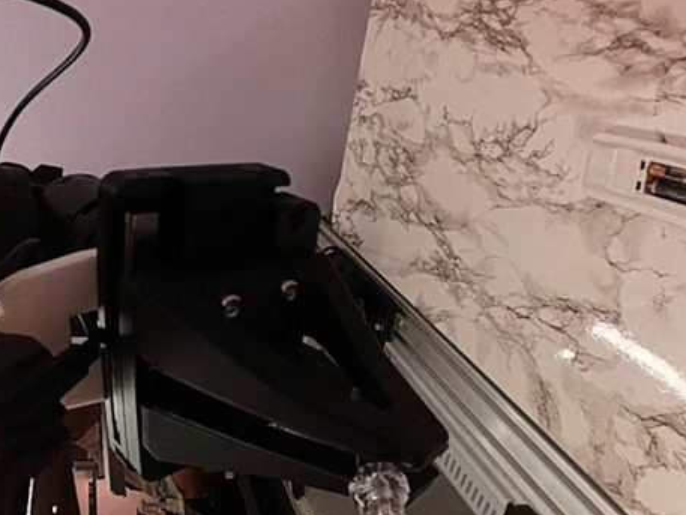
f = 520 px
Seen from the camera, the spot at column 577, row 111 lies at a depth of 37.0 cm.
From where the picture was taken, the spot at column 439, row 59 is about 55.1 cm away.
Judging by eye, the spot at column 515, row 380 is 42.9 cm from the camera.
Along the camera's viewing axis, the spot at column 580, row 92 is 36.6 cm out.
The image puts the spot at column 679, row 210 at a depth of 27.0 cm.
